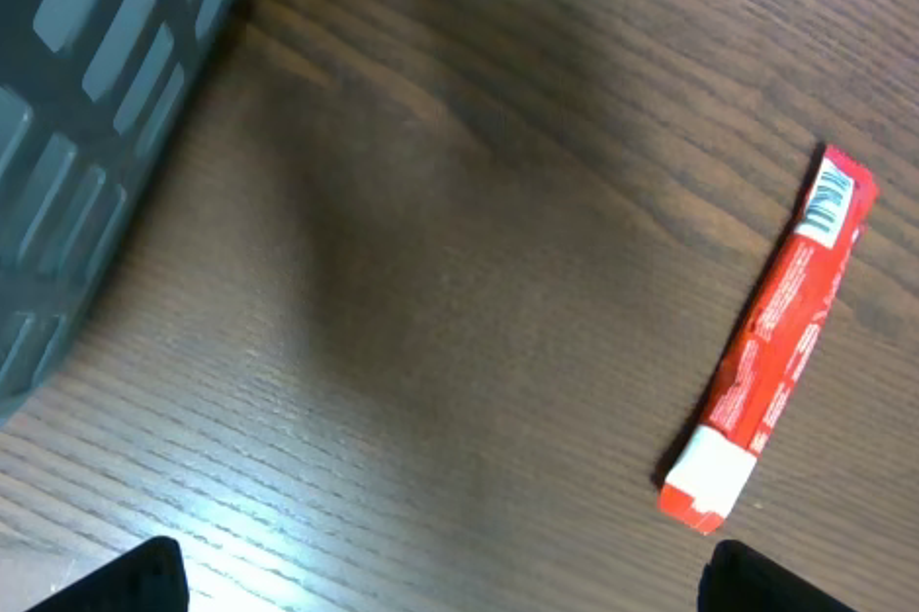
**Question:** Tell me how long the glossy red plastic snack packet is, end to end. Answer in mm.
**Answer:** That's around 154 mm.

